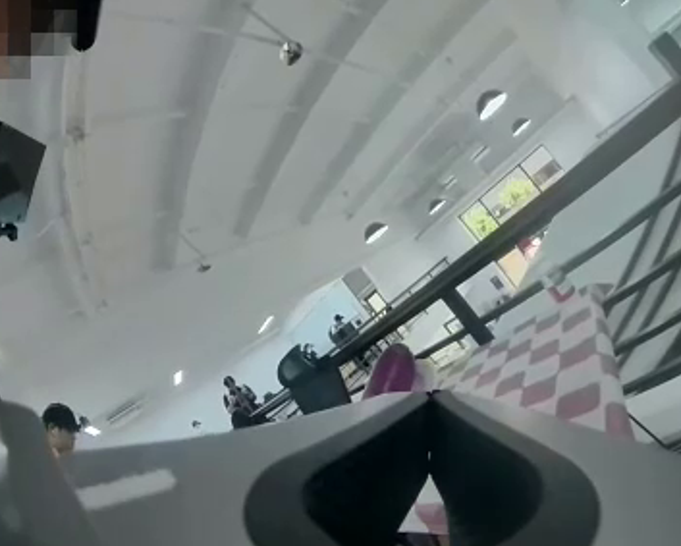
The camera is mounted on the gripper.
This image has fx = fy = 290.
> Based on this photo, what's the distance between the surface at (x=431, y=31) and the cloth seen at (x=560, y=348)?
175.8 in.
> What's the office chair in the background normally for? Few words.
Sitting on at a desk
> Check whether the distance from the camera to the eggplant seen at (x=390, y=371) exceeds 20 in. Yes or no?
No.
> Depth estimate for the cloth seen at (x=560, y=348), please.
20.7 in.
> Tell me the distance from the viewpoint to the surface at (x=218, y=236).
198.4 in.
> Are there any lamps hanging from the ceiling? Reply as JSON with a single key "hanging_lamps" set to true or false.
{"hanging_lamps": true}
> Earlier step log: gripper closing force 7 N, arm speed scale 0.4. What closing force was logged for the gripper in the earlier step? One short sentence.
The logged gripper closing force was 7 N.
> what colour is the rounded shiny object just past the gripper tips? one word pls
Purple
